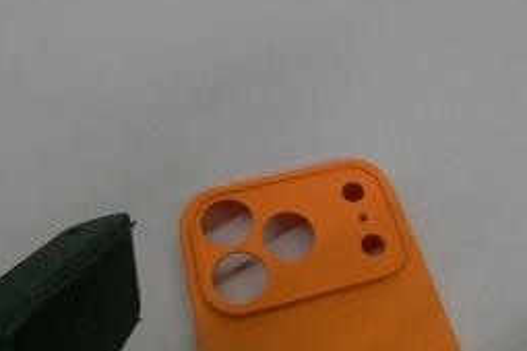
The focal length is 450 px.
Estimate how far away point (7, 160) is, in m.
0.169
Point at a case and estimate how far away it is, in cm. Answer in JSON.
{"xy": [321, 327], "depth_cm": 13.5}
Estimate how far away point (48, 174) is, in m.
0.167
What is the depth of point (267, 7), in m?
0.214
